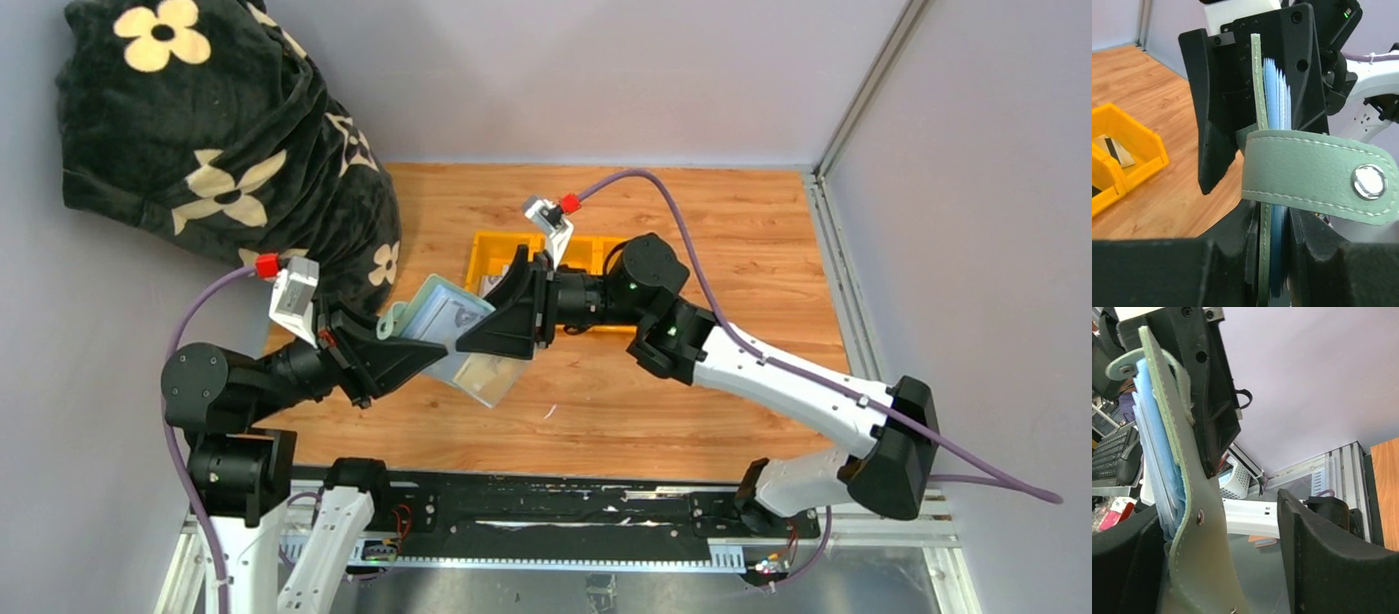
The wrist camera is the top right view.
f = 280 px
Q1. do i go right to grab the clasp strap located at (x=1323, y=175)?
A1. Yep

